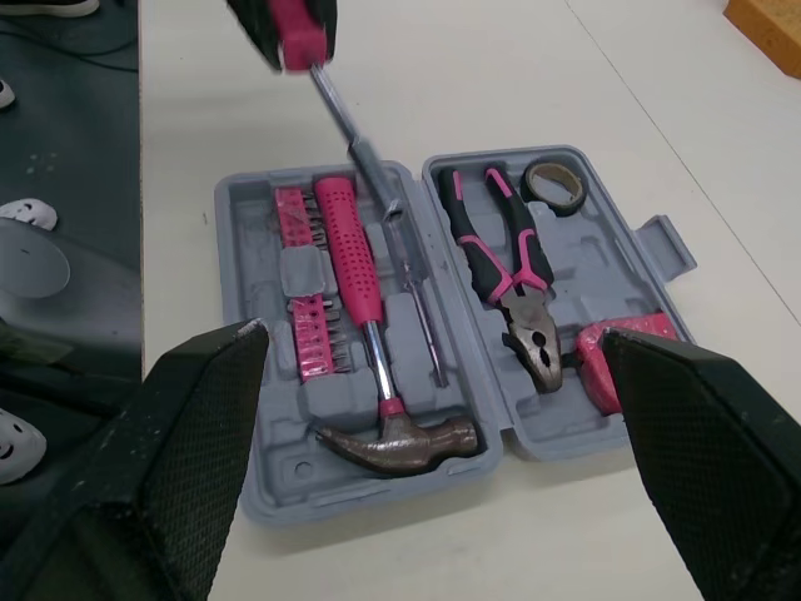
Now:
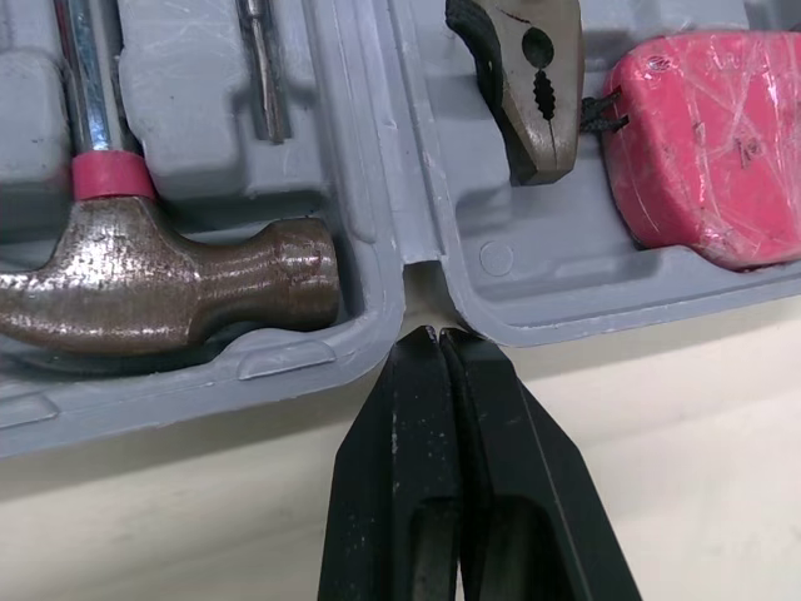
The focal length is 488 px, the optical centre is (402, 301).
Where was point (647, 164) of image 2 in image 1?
[595, 379]
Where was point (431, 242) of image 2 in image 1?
[508, 420]
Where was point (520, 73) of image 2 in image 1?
[533, 349]
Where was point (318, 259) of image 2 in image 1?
[468, 430]
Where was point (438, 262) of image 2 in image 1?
[512, 428]
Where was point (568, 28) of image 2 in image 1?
[550, 328]
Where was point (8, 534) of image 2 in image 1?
[358, 550]
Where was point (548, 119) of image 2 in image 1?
[548, 366]
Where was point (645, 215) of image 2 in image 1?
[599, 401]
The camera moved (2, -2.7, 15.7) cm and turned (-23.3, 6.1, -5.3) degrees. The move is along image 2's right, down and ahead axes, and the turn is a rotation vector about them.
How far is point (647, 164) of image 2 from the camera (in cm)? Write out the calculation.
Match in image 1: (595, 379)
Lens distortion: small
Without the rotation = (595, 379) rotated by (23.3, -6.1, 5.3) degrees = (540, 193)
Shift in x = 540 - 647 = -107 px
Pixels from centre = 540 - 402 = 138 px
Depth = (focal length · move right - pixels from centre · move ahead) / shift = (488 · 2 - 138 · 15.7) / (-107) = (976 - 2166.6) / (-107) = -1190.6 / (-107) = 11.1 cm
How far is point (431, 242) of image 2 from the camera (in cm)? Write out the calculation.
Match in image 1: (508, 420)
Lens distortion: small
Without the rotation = (508, 420) rotated by (23.3, -6.1, 5.3) degrees = (451, 225)
Shift in x = 451 - 431 = 20 px
Pixels from centre = 451 - 402 = 49 px
Depth = (focal length · move right - pixels from centre · move ahead) / shift = (488 · 2 - 49 · 15.7) / 20 = (976 - 769.3) / 20 = 206.7 / 20 = 10.3 cm
